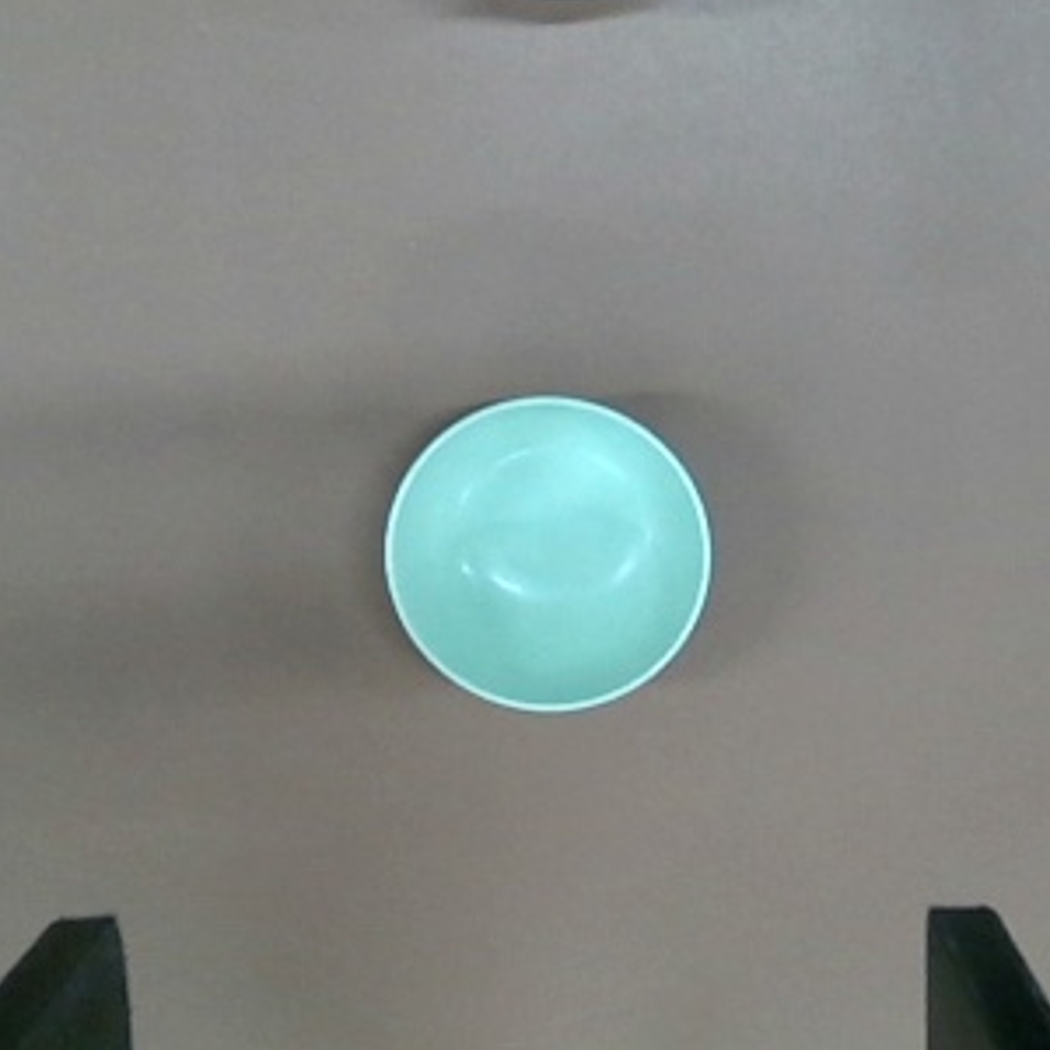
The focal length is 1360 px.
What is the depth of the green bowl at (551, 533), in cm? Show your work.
True size ≈ 13.6 cm
Edge pixels: (386, 556), (708, 556)
Apparent size = 708 − 386 = 322 px
Distance from the camera = focal length × true size / apparent size = 1360 × 13.6 / 322 = 57.4 cm
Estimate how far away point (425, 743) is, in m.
0.627
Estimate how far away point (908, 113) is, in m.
0.573
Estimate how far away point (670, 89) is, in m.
0.572
